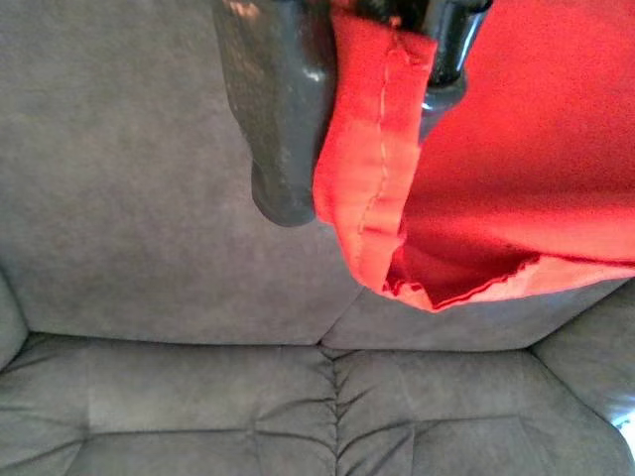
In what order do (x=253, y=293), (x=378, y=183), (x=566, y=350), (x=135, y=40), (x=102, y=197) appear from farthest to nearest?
1. (x=566, y=350)
2. (x=253, y=293)
3. (x=102, y=197)
4. (x=135, y=40)
5. (x=378, y=183)

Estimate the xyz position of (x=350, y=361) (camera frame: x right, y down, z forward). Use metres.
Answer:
(0.066, 0.249, 0.787)

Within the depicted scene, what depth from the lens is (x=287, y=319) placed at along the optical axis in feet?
2.113

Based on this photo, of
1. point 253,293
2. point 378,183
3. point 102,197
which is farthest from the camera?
point 253,293

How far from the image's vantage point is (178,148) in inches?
14.25

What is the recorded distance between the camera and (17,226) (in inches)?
16.54

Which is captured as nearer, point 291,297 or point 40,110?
point 40,110

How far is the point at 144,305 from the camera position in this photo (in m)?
0.565

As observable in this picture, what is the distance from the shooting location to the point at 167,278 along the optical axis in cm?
52.4

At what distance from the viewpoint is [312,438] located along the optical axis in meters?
0.685

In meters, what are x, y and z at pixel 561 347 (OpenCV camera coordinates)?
(0.546, 0.254, 0.896)

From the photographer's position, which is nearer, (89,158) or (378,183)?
(378,183)

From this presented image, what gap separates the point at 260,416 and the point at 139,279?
31.2cm

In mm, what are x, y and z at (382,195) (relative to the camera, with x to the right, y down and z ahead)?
(10, -6, 64)

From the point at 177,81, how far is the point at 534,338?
915 millimetres

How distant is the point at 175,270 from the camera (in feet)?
1.685

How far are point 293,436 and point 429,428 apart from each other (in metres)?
0.277

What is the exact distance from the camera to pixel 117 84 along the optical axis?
31.0 centimetres

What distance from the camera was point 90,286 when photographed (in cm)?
52.3

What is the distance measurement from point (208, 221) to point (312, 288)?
0.205 m

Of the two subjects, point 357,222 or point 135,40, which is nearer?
point 357,222

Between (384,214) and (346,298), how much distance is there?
1.957ft

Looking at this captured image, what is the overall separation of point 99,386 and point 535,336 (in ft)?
2.845
